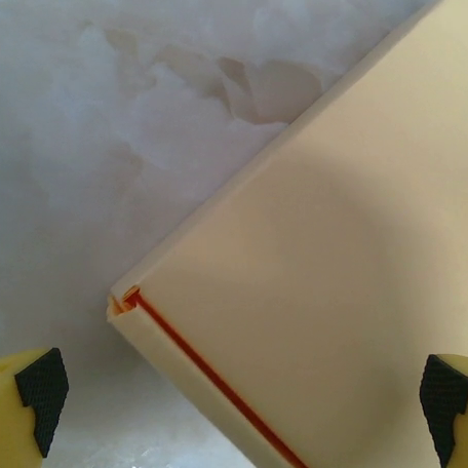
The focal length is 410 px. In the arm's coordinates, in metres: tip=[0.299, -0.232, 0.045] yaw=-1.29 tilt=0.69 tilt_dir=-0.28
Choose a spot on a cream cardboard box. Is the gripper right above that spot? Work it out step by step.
Cream cardboard box: at (368, 247)
Going straight down, the gripper lands at: (244, 372)
Offset right in the picture: about 0.031 m
Offset up in the picture: about 0.029 m
Picture right, in the arm's axes = (cos(yaw), sin(yaw)) = (cos(-1.29), sin(-1.29)) = (0.277, -0.961)
Picture up, in the arm's axes = (-sin(yaw), cos(yaw)) = (0.961, 0.277)
Move = offset right * picture right + offset up * picture up = 0.031 * (0.277, -0.961) + 0.029 * (0.961, 0.277) = (0.036, -0.022) m
New position = tip + move = (0.299, -0.232) + (0.036, -0.022) = (0.335, -0.254) m
Length of the move = sqrt(0.036^2 + (-0.022)^2) = 0.042 m
Lined up (within 0.02 m)? 0.042 >= 0.02, so no
